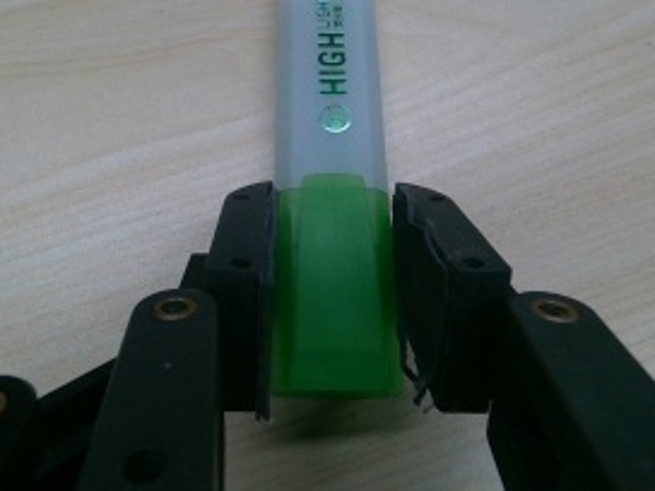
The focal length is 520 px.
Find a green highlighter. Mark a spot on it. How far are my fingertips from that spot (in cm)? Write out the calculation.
Where the fingertips would meet: pixel (336, 237), depth ≈ 11.4 cm
Green highlighter: pixel (335, 304), depth ≈ 8.1 cm
Forward = object depth - fingertip depth = 8.1 - 11.4 = -3.3 cm
Right of the fingertips ≈ -0.3 cm
Down from the fingertips ≈ 0.8 cm
Straight-line distance = √(forward² + right² + down²) = √((-3.3)² + (-0.3)² + 0.8²) = 3.4 cm
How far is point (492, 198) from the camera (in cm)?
12.2
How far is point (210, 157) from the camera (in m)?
0.129
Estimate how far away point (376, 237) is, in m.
0.086
